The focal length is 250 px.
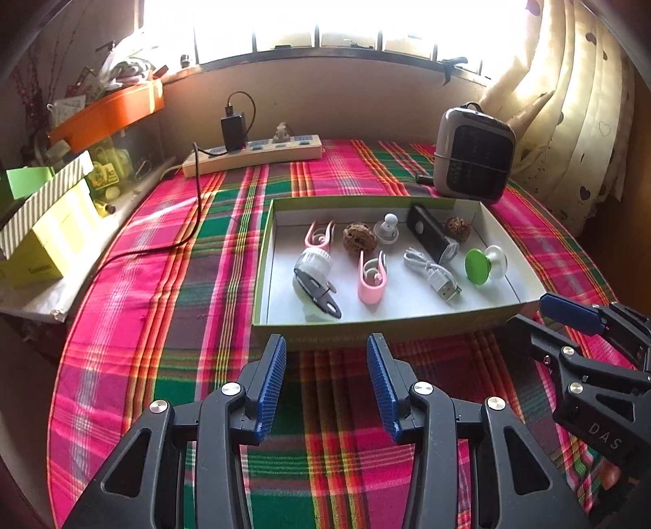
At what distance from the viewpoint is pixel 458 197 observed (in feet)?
1.005

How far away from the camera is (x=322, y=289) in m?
0.186

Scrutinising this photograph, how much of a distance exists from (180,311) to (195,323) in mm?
22

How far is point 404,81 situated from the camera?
16.52 inches

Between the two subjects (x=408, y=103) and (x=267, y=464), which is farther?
(x=408, y=103)

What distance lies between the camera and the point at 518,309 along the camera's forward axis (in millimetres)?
154

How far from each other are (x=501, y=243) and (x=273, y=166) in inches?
13.68

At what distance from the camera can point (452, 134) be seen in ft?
0.822

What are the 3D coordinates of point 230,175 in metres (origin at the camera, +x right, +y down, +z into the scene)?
(-0.157, -0.168, 0.371)

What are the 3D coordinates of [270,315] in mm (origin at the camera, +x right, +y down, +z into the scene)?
(-41, 30, 185)

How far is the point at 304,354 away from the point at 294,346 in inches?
0.46

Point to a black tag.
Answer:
(313, 281)

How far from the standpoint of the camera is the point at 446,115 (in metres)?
0.248

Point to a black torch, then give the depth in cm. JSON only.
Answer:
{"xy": [431, 238], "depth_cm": 22.3}

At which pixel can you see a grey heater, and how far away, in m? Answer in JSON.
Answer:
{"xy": [474, 153], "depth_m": 0.256}

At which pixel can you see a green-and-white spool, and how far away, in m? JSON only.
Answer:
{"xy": [484, 265], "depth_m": 0.187}

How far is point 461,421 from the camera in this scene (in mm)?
62

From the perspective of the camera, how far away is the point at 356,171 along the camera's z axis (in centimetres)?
36.7

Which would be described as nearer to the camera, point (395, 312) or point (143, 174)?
point (395, 312)

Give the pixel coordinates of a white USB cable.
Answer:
[433,275]

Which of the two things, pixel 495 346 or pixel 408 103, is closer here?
pixel 495 346

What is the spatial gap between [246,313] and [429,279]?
155 millimetres

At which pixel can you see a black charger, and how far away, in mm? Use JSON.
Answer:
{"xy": [234, 130], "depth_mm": 357}
